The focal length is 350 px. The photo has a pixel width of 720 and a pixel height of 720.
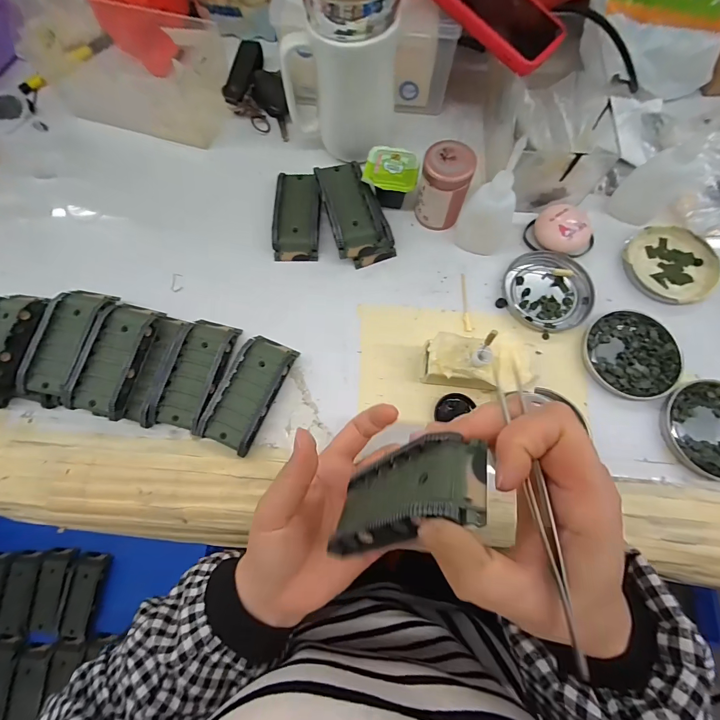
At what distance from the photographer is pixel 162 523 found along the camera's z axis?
0.274m

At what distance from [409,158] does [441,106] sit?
0.122m

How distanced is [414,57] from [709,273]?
1.139 feet

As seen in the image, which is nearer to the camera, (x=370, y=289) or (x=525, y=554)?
(x=525, y=554)

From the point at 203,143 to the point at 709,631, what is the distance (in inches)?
55.66

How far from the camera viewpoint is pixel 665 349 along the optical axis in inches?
11.98

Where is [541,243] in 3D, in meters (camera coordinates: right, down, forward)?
(0.173, -0.111, 0.338)

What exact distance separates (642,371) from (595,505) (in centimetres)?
22.9

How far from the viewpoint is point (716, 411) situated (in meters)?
0.295

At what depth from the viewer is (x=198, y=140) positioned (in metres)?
0.384

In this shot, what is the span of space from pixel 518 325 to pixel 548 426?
7.80 inches

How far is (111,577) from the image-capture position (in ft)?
1.588

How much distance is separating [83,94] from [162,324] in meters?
0.321

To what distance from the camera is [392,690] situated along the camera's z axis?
0.198m

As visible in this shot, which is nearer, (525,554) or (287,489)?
(525,554)

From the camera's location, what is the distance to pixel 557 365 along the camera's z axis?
309mm

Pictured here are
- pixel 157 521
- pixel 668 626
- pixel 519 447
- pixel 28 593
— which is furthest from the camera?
pixel 28 593

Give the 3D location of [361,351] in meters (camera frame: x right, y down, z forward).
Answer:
(0.001, -0.007, 0.317)

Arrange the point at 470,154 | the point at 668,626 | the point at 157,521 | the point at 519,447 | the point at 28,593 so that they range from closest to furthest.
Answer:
the point at 519,447, the point at 668,626, the point at 157,521, the point at 470,154, the point at 28,593

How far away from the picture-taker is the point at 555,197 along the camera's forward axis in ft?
1.098

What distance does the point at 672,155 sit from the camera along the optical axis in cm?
29.5

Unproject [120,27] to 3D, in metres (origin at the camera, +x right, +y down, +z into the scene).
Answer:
(-0.257, -0.358, 0.380)

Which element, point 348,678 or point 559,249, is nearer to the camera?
point 348,678
